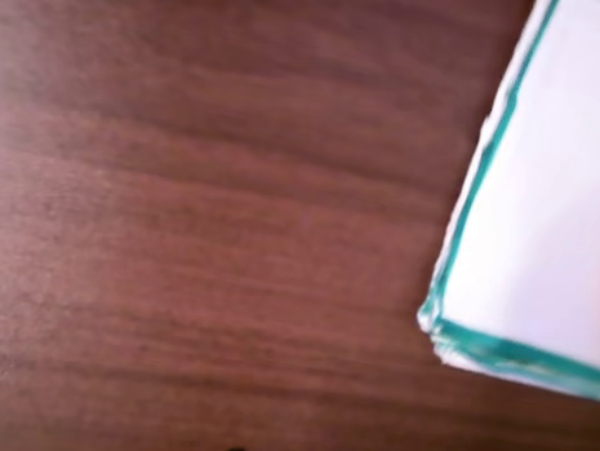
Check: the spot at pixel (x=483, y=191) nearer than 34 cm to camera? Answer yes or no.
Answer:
Yes.
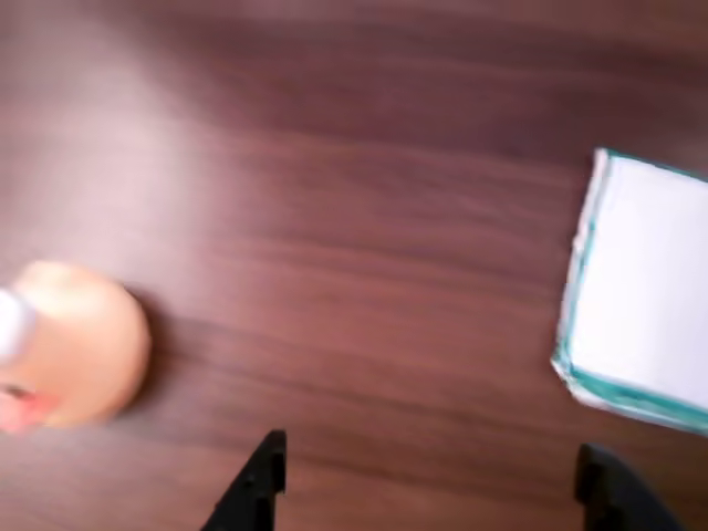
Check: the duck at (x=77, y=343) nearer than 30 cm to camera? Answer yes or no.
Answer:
Yes.
